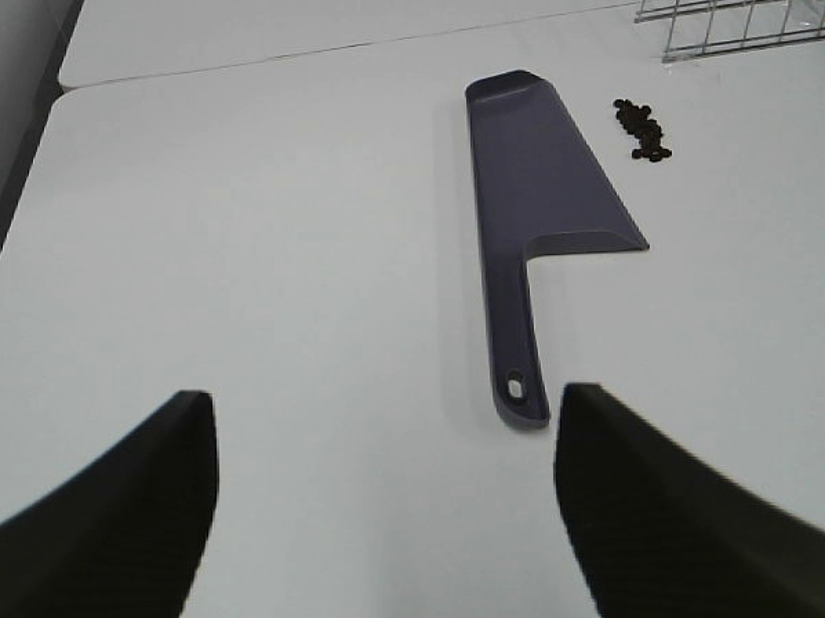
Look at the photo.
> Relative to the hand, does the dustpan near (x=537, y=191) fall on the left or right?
Right
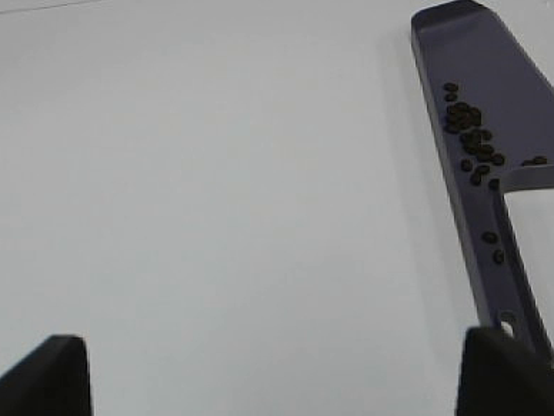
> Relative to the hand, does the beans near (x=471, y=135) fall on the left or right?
Right
